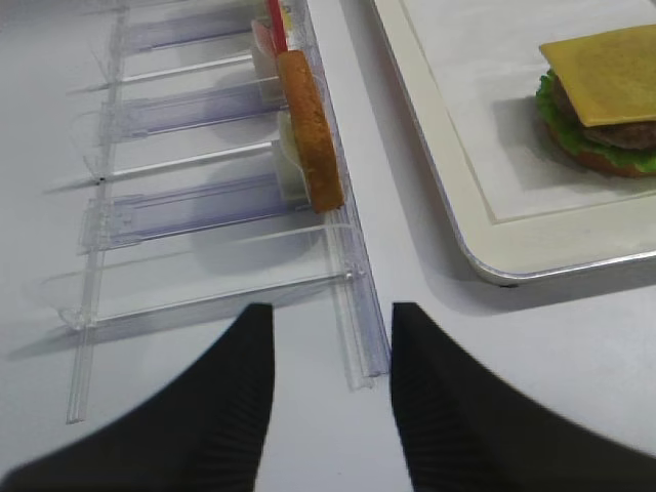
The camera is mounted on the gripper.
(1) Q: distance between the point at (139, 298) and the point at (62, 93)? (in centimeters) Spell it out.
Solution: Twenty-three centimetres
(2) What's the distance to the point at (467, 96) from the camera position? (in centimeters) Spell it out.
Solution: Thirty-nine centimetres
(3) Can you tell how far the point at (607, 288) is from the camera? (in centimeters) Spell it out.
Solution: Twenty-nine centimetres
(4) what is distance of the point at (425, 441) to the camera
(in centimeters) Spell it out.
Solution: Nine centimetres
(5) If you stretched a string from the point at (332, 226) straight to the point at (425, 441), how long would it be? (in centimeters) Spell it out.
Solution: Twenty-five centimetres
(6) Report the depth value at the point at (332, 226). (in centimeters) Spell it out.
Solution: Thirty-three centimetres
